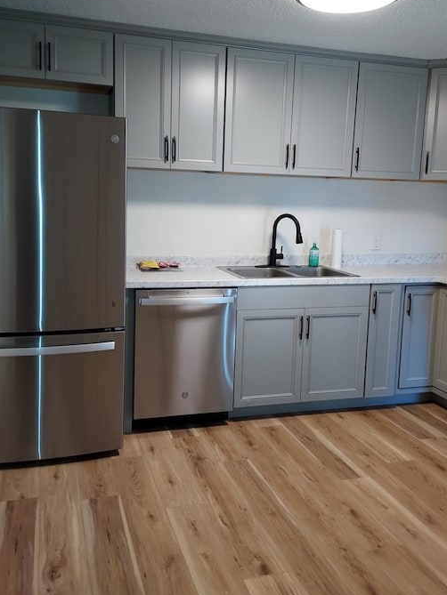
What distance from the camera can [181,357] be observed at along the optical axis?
3.02 meters

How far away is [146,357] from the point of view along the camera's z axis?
9.71 feet

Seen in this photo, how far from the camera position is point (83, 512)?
2283mm

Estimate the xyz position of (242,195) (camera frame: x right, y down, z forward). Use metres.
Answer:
(0.13, -0.70, 3.56)

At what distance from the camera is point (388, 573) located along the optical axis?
2.02 m

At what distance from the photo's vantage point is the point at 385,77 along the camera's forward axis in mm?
3404

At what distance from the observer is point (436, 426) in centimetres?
333

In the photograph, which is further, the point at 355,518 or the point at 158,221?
the point at 158,221

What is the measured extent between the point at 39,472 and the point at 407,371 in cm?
235

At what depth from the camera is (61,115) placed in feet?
7.75

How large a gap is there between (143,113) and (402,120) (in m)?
1.76

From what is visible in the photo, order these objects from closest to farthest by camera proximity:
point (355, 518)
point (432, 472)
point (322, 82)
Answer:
point (355, 518), point (432, 472), point (322, 82)

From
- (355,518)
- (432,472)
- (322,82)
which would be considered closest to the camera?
(355,518)

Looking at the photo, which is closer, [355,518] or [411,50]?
[355,518]

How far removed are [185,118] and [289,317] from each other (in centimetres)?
135

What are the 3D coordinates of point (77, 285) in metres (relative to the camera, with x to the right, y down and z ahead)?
(-0.71, -0.06, 2.54)

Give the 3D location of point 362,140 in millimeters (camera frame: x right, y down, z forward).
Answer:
(923, -1040, 3436)

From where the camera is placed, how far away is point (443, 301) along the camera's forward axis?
346cm

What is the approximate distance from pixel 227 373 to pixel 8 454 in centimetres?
125

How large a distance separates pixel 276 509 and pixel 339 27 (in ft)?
8.19

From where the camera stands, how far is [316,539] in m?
2.18

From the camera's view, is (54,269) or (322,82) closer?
(54,269)

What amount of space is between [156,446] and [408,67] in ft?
9.50
